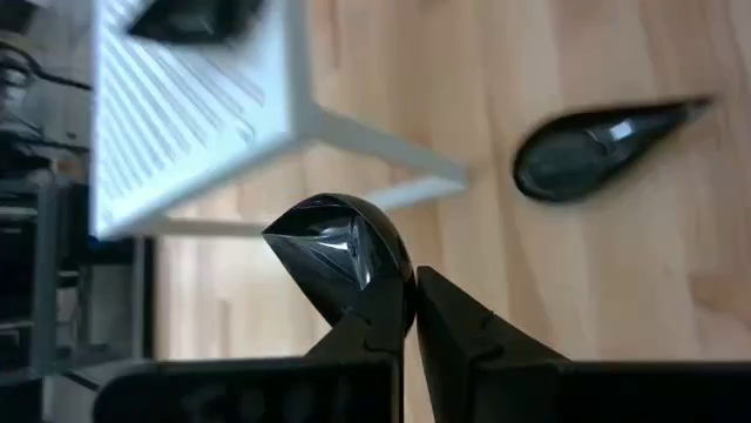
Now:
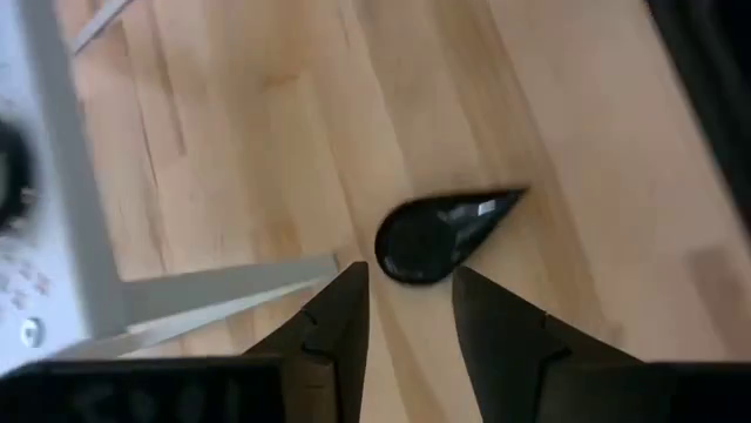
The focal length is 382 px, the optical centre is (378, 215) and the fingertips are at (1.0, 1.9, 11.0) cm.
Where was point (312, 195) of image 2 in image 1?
[455, 112]
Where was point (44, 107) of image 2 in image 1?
out of view
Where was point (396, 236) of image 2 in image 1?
[536, 154]
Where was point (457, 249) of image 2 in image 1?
[604, 165]
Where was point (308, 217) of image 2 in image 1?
[446, 134]
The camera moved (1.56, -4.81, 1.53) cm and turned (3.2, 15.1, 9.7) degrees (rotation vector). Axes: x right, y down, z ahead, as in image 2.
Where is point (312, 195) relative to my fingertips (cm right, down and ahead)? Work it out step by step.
Match in image 1: (455, 112)
Lens distortion: small
Without the rotation = (455, 112) rotated by (-3.2, -15.1, -9.7) degrees = (337, 133)
Parallax in y = 133 - 195 = -62 px
Pixels from centre = 133 - 215 = -82 px
Depth = (focal length * move down - pixels from centre * move ahead) / parallax = (382 * (-4.81) - (-82) * 1.53) / (-62) = (-1837.42 - (-125.46)) / (-62) = -1711.96 / (-62) = 27.6 cm
Right of the camera = (x - centre x) * depth / focal length = (312 - 378) * 27.6 / 382 = -4.8 cm
Down from the camera = (y - centre y) * depth / focal length = (195 - 215) * 27.6 / 382 = -1.4 cm
From the fingertips = (right, down, depth) - fingertips = (-4.8, -1.4, 27.6) - (1.0, 1.9, 11.0) = (-5.8, -3.3, 16.6) cm
If I closed now, would that point be between the fingertips? no
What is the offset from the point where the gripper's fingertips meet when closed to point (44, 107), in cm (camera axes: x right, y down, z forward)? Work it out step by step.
Match in image 1: out of view, so can't triangulate
Estimated depth ≈ 13.3 cm
Right of the camera ≈ -11.8 cm
Down from the camera ≈ -3.8 cm
From the fingertips = (right, down, depth) - fingertips = (-11.8, -3.8, 13.3) - (1.0, 1.9, 11.0) = (-12.8, -5.7, 2.3) cm
If I closed now, would that point be between the fingertips? no
